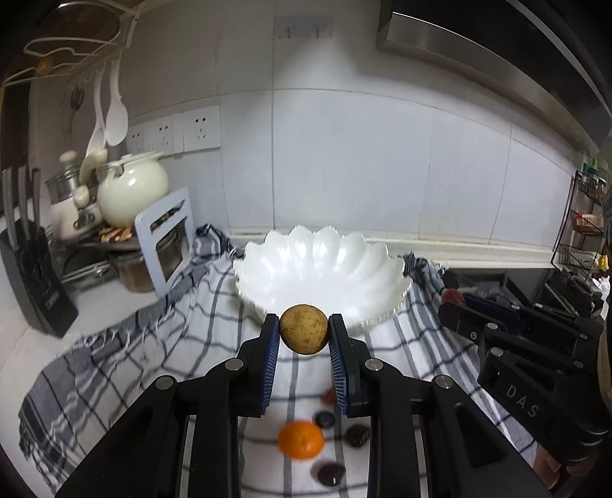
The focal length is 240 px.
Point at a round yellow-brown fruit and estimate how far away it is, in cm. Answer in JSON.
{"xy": [302, 322], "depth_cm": 11.1}
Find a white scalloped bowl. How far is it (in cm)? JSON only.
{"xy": [347, 275], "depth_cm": 45.2}
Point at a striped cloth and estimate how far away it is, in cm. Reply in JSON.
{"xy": [201, 324], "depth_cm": 33.5}
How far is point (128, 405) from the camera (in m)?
0.194
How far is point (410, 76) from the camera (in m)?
0.330
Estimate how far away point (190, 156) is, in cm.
42.9
